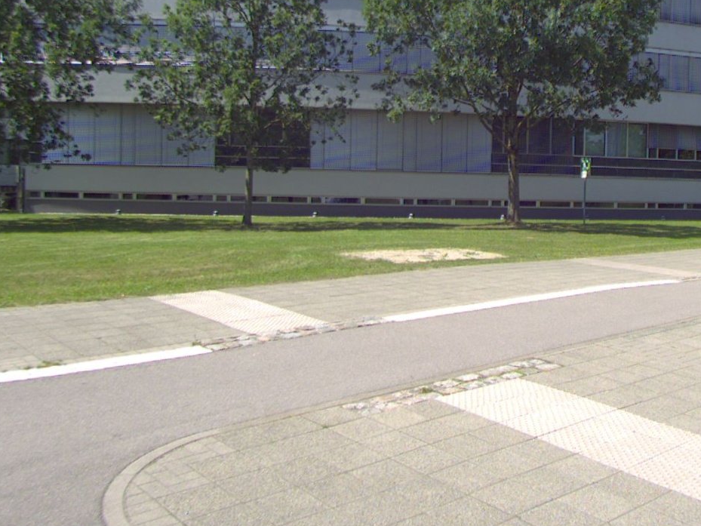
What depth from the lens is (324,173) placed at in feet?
111

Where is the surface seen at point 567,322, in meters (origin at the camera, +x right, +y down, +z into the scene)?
(2.29, 0.60, 7.76)

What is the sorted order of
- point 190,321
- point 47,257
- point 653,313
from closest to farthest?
point 190,321, point 653,313, point 47,257

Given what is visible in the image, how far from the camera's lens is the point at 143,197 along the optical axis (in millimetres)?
34357

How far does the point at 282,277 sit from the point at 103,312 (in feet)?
9.72

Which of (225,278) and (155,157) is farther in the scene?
(155,157)

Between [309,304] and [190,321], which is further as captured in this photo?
[309,304]

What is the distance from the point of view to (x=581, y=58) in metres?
22.4

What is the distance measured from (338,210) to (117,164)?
32.8 feet

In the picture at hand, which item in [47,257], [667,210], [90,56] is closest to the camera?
[47,257]

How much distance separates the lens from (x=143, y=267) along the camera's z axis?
11292mm

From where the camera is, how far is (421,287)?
10018 mm

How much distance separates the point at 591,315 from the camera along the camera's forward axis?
26.6 feet

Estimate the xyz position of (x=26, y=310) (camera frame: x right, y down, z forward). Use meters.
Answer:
(-3.35, 0.46, 8.24)

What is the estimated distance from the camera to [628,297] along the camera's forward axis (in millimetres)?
9386

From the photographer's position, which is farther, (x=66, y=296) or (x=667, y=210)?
(x=667, y=210)

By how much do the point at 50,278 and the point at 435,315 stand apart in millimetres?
5233

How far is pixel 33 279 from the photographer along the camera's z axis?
10085 millimetres

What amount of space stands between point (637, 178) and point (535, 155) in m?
5.63

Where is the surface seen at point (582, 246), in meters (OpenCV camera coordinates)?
(5.19, -0.35, 16.32)

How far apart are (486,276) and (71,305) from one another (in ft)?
18.6

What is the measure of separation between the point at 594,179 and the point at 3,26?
83.5 ft

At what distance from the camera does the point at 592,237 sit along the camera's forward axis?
19.0m
